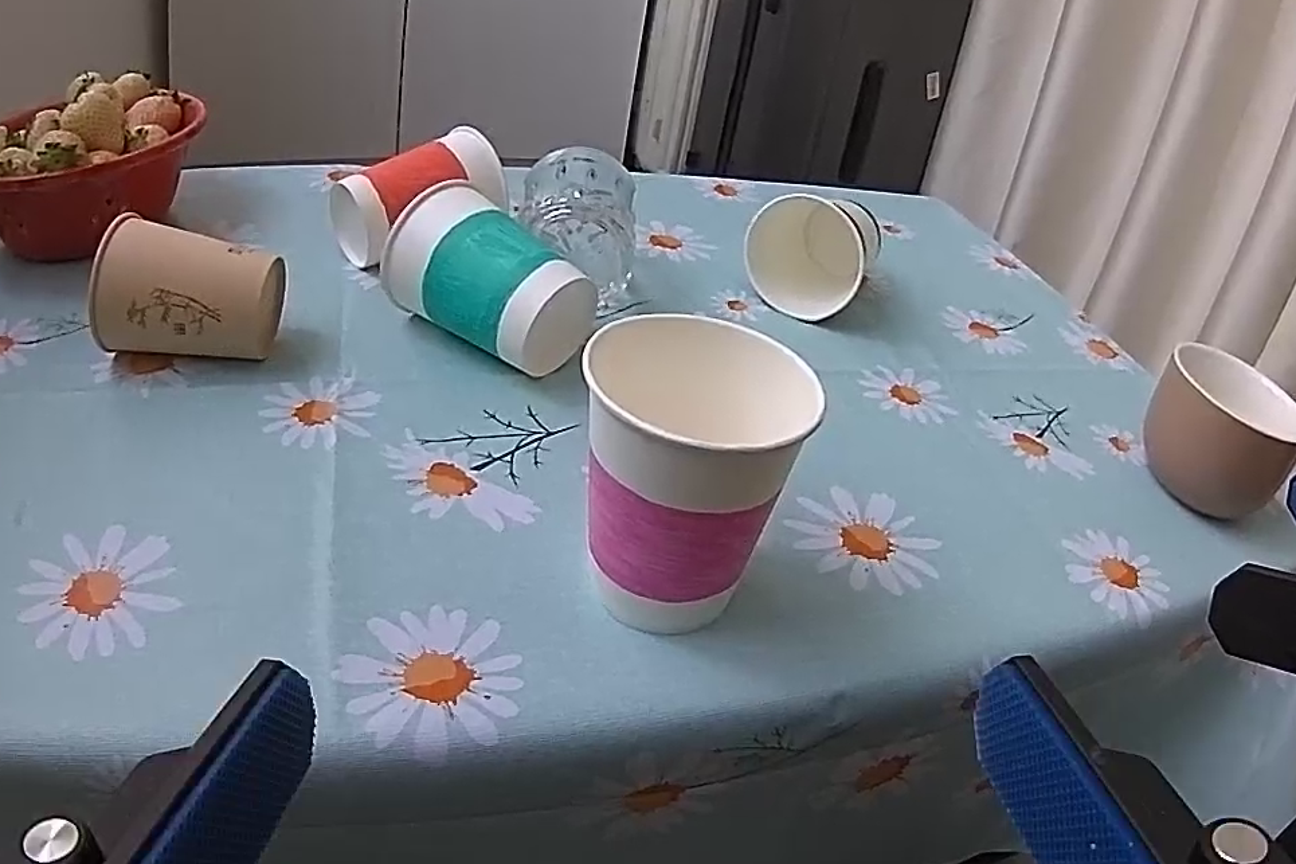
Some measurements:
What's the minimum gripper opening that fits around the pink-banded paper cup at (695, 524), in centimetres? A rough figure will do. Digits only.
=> 6
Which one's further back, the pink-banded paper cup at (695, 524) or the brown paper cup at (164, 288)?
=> brown paper cup
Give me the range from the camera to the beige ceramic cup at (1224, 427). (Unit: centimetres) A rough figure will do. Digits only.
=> 36
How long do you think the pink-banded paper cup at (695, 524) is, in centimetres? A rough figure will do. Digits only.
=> 10
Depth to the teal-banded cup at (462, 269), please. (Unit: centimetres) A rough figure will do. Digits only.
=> 37
